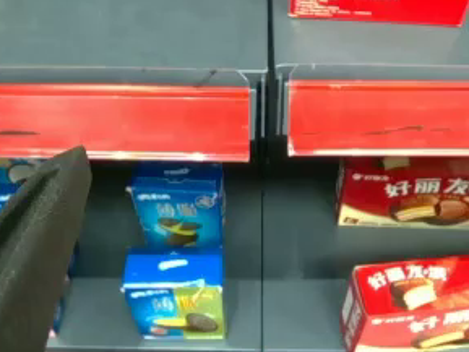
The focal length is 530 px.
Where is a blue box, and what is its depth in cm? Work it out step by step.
Location: (176, 190)
Opposite edges: (135, 205), (223, 205)
Size in the image = 223 - 135 = 88 px
Physical size ≈ 9.8 cm
Depth = focal length × physical size / size in the image = 530 × 9.8 / 88 = 59.0 cm
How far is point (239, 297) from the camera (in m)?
0.66
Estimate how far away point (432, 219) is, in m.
0.70
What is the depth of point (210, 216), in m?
0.61
